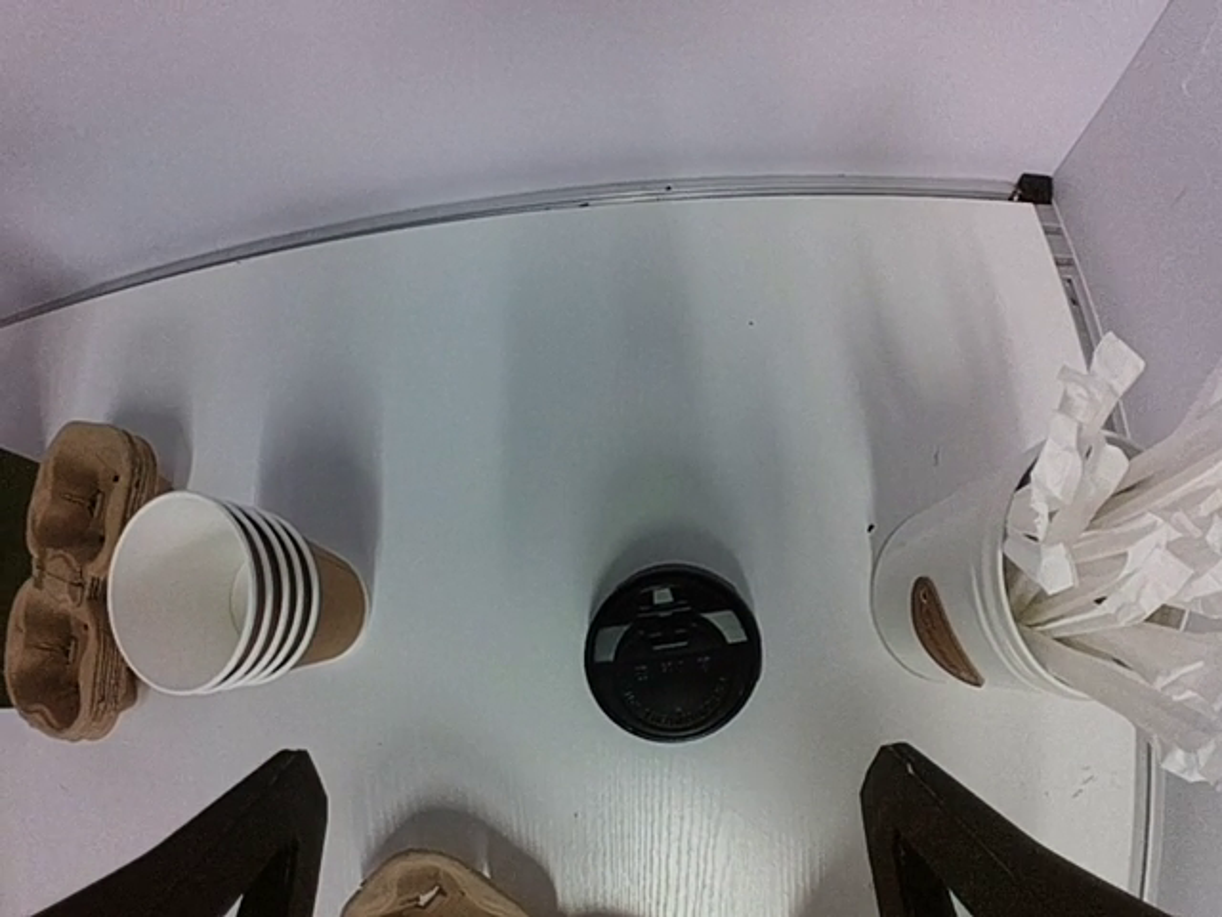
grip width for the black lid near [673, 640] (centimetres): 8.6
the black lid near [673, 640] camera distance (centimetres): 31.3
